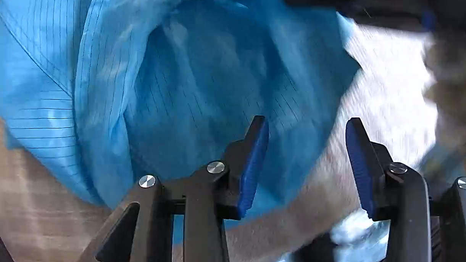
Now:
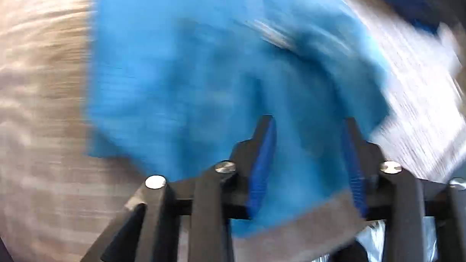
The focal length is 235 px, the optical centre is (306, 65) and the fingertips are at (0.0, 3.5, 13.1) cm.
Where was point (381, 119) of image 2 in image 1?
[341, 94]
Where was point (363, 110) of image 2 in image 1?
[317, 83]
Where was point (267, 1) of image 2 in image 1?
out of view
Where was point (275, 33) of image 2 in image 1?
out of view
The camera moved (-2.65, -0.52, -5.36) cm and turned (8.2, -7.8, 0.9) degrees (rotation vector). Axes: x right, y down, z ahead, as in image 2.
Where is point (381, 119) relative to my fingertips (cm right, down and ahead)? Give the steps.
In image 1: (341, 94)
Lens distortion: too large to triangulate
Depth by eye ~ 22.2 cm
Right of the camera ~ 7.5 cm
Down from the camera ~ 5.5 cm
Offset = (right, down, depth) - fingertips = (7.5, 5.5, 22.2) - (0.0, 3.5, 13.1) = (7.5, 2.0, 9.1) cm
If I closed now, would that point be between the fingertips? no
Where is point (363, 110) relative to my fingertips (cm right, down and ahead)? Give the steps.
In image 1: (317, 83)
Lens distortion: too large to triangulate
Depth by eye ~ 21.2 cm
Right of the camera ~ 5.3 cm
Down from the camera ~ 4.3 cm
Offset = (right, down, depth) - fingertips = (5.3, 4.3, 21.2) - (0.0, 3.5, 13.1) = (5.3, 0.8, 8.1) cm
If I closed now, would that point be between the fingertips? no
